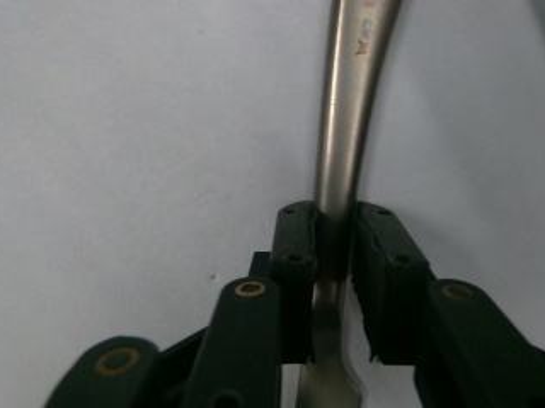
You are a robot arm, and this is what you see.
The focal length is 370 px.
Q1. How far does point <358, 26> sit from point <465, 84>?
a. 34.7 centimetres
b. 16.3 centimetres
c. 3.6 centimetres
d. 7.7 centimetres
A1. c

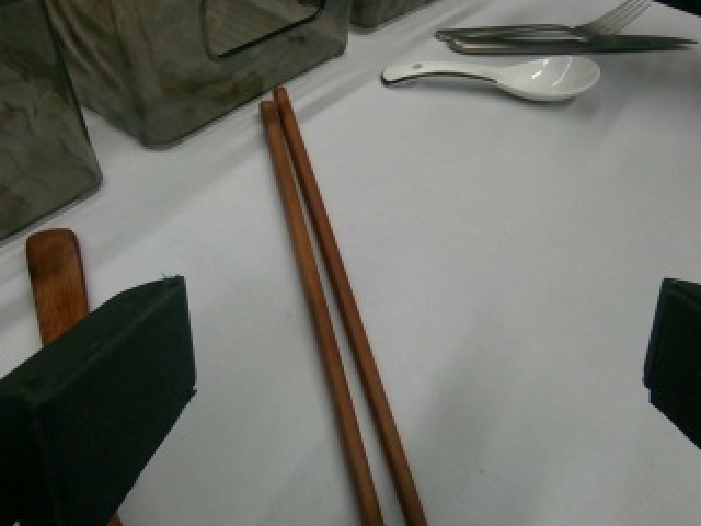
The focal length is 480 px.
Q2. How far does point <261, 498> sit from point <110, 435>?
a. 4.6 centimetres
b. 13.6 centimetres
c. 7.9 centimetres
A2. c

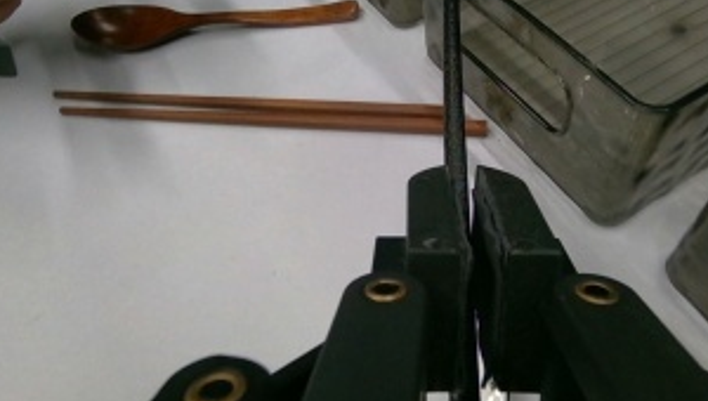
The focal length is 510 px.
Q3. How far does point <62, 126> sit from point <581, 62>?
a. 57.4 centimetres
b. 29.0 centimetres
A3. b

